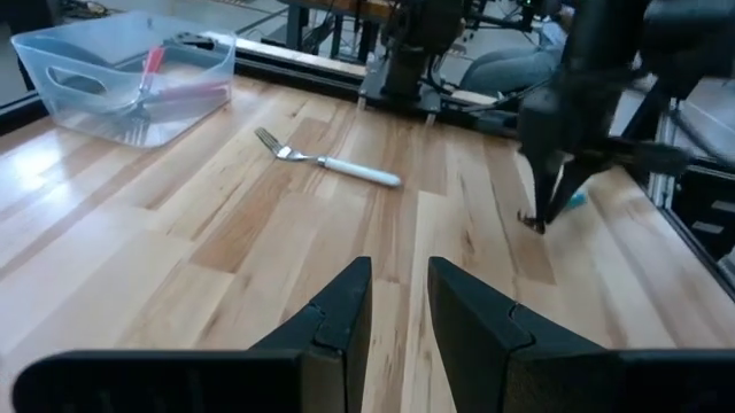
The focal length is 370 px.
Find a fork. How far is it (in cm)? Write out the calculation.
Pixel: (287, 154)
Edges: (259, 139), (393, 186)
Span in pixels = sqrt((393 - 259)**2 + (186 - 139)**2) = 142 px
Real span ~ 16.7 cm
Depth = focal length * real span / span in pixels = 370 * 16.7 / 142 = 43.5 cm
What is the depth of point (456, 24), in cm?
49.7
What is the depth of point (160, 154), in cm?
37.8
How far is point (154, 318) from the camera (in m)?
0.237
